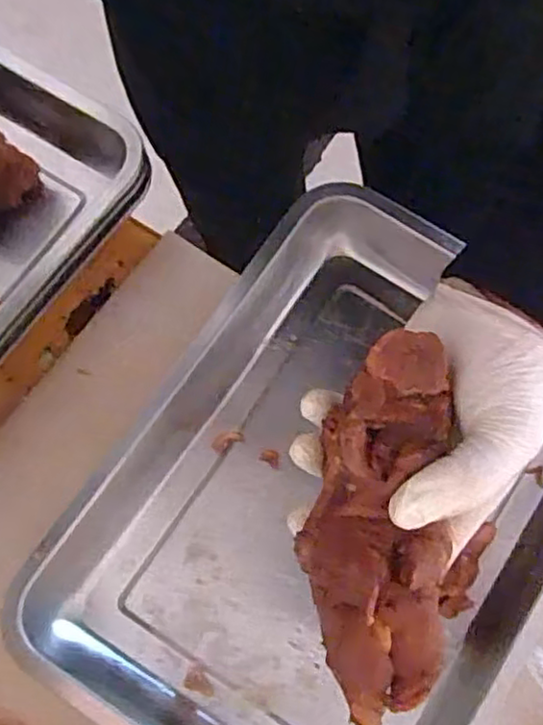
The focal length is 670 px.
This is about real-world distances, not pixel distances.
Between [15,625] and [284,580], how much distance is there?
0.169 metres

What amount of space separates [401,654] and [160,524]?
25.3cm

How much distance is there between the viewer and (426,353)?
29.0 centimetres

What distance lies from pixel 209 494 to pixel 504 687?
233 mm

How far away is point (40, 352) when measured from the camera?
54.6 centimetres

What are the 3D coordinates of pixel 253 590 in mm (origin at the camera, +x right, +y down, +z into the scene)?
(-12, 157, 446)

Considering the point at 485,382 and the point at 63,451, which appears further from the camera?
the point at 63,451

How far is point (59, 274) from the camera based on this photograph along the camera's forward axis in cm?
50.1

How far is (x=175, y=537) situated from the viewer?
0.468 m

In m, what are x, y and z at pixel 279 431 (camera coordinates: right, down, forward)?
(0.006, 0.052, 0.488)

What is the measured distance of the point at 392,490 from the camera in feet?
0.903

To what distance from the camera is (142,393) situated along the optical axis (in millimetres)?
500

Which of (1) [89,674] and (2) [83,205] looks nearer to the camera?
(1) [89,674]

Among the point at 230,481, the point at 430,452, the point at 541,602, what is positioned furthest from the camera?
the point at 230,481

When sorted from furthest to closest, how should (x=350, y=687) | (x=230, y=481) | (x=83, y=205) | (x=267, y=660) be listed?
(x=83, y=205), (x=230, y=481), (x=267, y=660), (x=350, y=687)

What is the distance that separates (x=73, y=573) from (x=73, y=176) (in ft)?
1.018

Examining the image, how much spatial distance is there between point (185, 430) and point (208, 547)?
0.084m

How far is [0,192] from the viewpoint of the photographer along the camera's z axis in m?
0.552

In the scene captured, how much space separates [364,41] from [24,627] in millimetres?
440

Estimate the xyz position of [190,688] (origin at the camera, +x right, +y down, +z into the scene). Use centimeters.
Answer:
(-5.4, 21.9, 43.4)

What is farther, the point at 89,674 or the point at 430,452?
the point at 89,674

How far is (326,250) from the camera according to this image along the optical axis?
52.1 cm

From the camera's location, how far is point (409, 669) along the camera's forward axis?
0.252 metres
